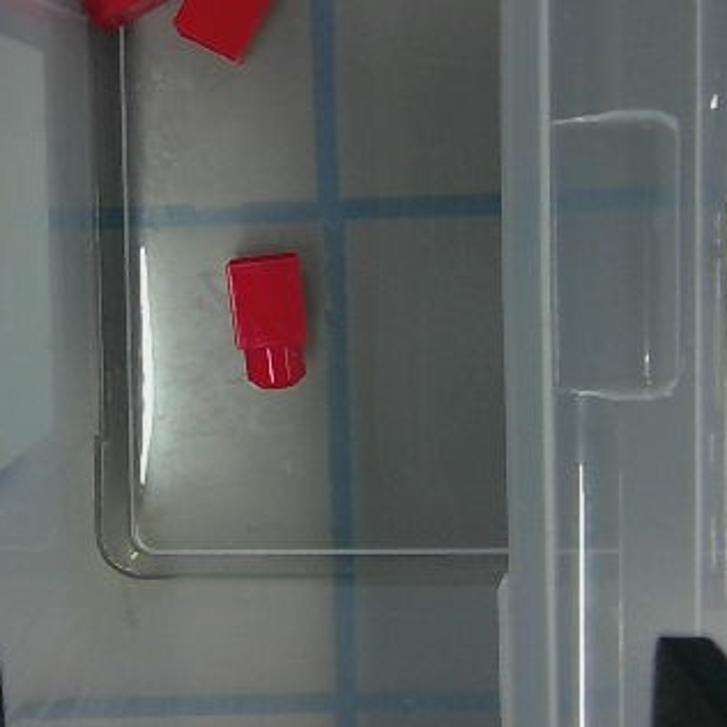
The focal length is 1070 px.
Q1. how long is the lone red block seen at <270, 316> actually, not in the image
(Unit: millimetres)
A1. 58 millimetres.

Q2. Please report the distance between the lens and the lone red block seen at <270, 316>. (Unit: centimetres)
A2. Close to 45.3 centimetres.

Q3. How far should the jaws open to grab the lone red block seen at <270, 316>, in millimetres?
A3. roughly 31 millimetres

